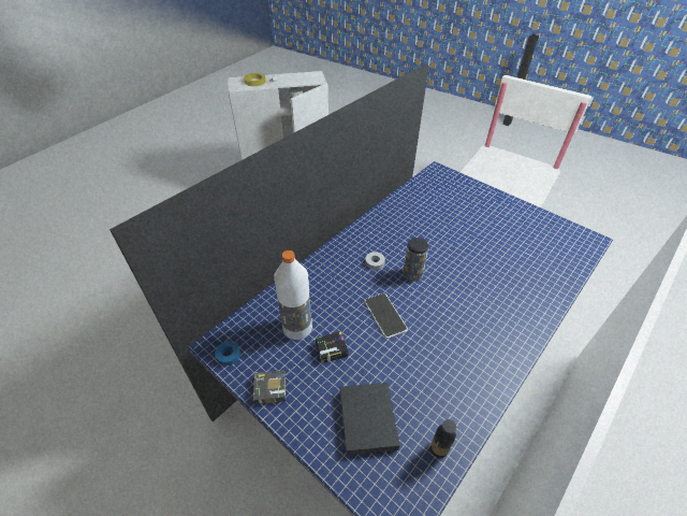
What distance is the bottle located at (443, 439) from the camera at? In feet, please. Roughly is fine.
Approximately 3 feet.
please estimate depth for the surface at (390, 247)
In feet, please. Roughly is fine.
5 feet.
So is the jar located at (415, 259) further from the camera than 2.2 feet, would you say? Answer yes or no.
yes
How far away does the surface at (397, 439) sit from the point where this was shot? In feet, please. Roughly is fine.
That's 3 feet.
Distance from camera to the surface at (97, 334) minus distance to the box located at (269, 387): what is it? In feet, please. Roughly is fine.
Around 3 feet deeper.
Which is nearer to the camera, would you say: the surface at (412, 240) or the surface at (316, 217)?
The surface at (412, 240) is closest.
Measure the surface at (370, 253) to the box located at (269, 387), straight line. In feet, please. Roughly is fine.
The distance is about 2 feet.
